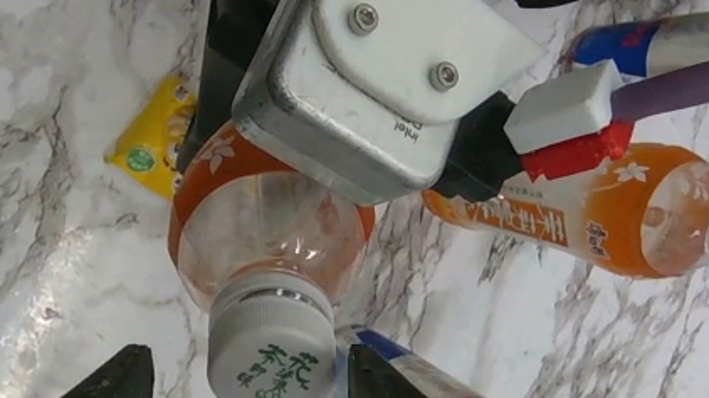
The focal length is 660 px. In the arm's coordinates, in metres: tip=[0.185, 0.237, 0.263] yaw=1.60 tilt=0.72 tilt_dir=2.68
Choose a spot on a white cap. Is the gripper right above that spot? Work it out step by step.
White cap: at (273, 345)
Spot straight below the gripper: (248, 361)
Offset right in the image ~ 0.004 m
Offset up in the image ~ 0.005 m
Image right, in the arm's axes = (cos(yaw), sin(yaw)) = (cos(1.60), sin(1.60)) = (-0.029, 1.000)
Image up, in the arm's axes = (-sin(yaw), cos(yaw)) = (-1.000, -0.029)
Move = offset right * image right + offset up * image up = 0.004 * (-0.029, 1.000) + 0.005 * (-1.000, -0.029) = (-0.005, 0.004) m
Goal = tip + move = (0.185, 0.237) + (-0.005, 0.004) = (0.180, 0.241) m
Length of the move = sqrt((-0.005)**2 + 0.004**2) = 0.006 m
Lined up (within 0.02 m)? 0.006 < 0.02, so yes
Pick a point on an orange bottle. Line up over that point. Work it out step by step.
Orange bottle: at (652, 215)
Spot straight below the gripper: (248, 361)
Offset right in the image ~ 0.214 m
Offset up in the image ~ 0.008 m
Image right, in the arm's axes = (cos(yaw), sin(yaw)) = (cos(1.60), sin(1.60)) = (-0.029, 1.000)
Image up, in the arm's axes = (-sin(yaw), cos(yaw)) = (-1.000, -0.029)
Move = offset right * image right + offset up * image up = 0.214 * (-0.029, 1.000) + 0.008 * (-1.000, -0.029) = (-0.014, 0.214) m
Goal = tip + move = (0.185, 0.237) + (-0.014, 0.214) = (0.171, 0.451) m
Length of the move = sqrt((-0.014)**2 + 0.214**2) = 0.214 m
Lined up before moving (within 0.02 m)? 0.214 >= 0.02, so no
